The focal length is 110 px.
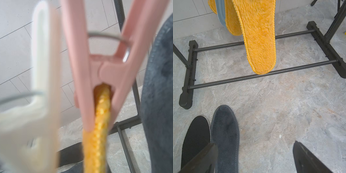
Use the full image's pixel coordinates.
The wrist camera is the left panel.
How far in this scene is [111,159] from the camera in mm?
347

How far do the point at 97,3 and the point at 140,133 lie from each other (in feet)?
1.658

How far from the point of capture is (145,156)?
0.309 metres

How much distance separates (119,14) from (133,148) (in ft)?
1.205

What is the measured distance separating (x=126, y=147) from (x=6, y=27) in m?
0.606

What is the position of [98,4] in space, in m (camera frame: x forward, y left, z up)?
(0.475, -0.054, 0.309)

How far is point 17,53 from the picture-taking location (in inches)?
19.64

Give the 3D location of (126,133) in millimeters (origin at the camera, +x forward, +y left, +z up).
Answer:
(396, -154, -170)

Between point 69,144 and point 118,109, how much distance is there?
0.472 metres

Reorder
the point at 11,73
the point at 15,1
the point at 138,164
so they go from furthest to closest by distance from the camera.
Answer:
the point at 11,73 > the point at 15,1 > the point at 138,164

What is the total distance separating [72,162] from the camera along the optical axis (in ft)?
1.298

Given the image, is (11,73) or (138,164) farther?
(11,73)

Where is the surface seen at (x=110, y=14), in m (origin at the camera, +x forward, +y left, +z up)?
(0.492, -0.108, 0.288)

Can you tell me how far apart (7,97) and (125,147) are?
1.873ft

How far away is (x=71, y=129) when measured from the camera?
550 millimetres

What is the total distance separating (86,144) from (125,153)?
1.101 ft

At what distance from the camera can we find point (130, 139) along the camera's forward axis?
0.372 m

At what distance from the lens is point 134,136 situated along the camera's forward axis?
1.224 ft

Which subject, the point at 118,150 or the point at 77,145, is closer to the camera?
the point at 118,150

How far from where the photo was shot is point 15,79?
0.535 meters

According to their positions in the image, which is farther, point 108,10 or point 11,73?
point 11,73

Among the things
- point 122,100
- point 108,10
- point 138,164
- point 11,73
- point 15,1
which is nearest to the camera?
point 122,100

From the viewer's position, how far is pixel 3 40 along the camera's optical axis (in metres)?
0.476
